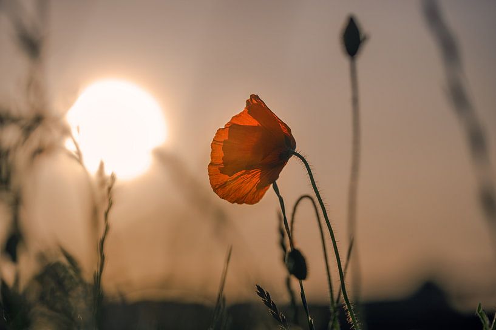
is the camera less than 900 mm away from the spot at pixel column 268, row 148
yes
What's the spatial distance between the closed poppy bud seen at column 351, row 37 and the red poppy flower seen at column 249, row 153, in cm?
10.3 cm
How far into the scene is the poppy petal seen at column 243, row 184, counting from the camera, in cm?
42.0 cm
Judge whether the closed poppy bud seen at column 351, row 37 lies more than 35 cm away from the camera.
yes
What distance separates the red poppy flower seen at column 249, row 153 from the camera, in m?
0.410 m
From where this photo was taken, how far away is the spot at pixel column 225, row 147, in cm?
41.3 cm
